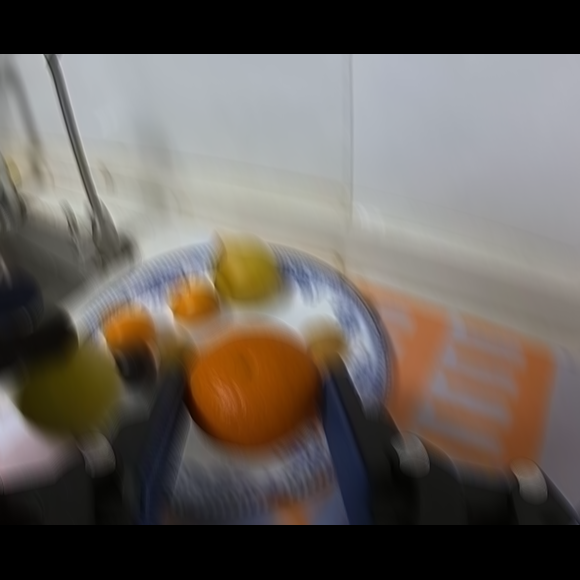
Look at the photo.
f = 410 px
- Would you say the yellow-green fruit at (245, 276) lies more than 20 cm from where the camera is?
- yes
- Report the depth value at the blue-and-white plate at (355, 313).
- 29.0 cm
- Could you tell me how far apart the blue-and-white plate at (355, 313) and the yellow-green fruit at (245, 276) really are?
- 8.1 cm
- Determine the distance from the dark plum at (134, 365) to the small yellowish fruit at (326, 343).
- 12.1 cm
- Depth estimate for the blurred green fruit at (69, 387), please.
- 12.0 cm
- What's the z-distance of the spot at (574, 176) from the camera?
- 21.9 cm
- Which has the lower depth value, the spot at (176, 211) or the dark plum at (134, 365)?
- the dark plum at (134, 365)
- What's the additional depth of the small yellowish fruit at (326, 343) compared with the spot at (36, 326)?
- 14.6 cm
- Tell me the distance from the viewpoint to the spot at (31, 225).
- 47.3 cm
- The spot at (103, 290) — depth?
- 34.2 cm
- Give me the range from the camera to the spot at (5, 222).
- 49.1 cm
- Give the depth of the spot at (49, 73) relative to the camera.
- 41.7 cm
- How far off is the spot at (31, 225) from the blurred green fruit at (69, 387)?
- 46.2 cm
